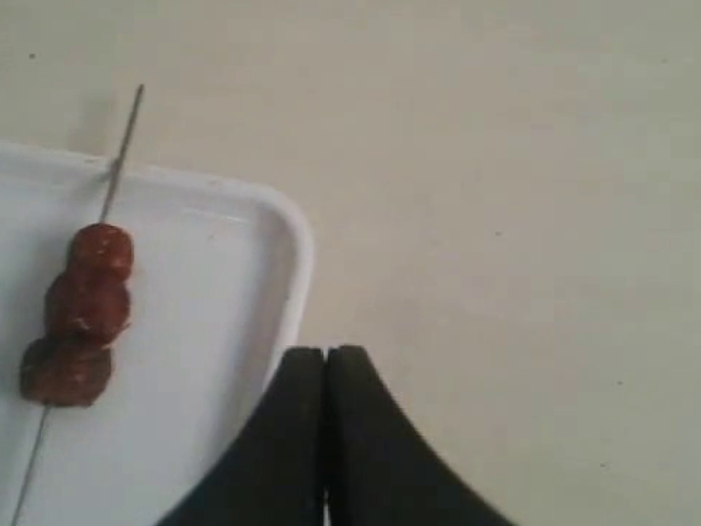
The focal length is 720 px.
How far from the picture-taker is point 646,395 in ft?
0.797

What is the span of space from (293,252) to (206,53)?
0.105 metres

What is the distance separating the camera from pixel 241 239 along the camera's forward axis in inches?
10.41

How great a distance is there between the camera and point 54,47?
0.988 ft

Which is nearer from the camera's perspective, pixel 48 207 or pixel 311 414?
pixel 311 414

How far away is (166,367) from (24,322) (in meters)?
0.054

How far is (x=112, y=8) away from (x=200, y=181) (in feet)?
0.345

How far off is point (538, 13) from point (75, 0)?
0.206 meters

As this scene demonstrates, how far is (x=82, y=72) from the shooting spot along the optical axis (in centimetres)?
29.6

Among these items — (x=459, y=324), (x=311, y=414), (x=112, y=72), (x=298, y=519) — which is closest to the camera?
(x=298, y=519)

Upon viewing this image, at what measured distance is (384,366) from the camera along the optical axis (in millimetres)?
246

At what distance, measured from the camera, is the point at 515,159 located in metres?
0.280

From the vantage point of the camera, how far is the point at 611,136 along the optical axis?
285mm

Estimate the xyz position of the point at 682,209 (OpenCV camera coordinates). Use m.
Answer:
(0.122, -0.020, 0.272)

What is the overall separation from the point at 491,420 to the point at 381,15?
6.96 inches

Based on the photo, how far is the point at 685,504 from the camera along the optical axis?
0.753 feet

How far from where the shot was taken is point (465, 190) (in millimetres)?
274

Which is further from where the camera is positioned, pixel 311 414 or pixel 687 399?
pixel 687 399

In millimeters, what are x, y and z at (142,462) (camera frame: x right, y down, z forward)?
(-66, 63, 232)

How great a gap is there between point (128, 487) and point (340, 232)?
110 millimetres

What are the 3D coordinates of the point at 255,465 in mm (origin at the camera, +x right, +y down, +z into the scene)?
(-11, 23, 82)

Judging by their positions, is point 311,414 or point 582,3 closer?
point 311,414

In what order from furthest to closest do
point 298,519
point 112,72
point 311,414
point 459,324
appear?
point 112,72 → point 459,324 → point 311,414 → point 298,519
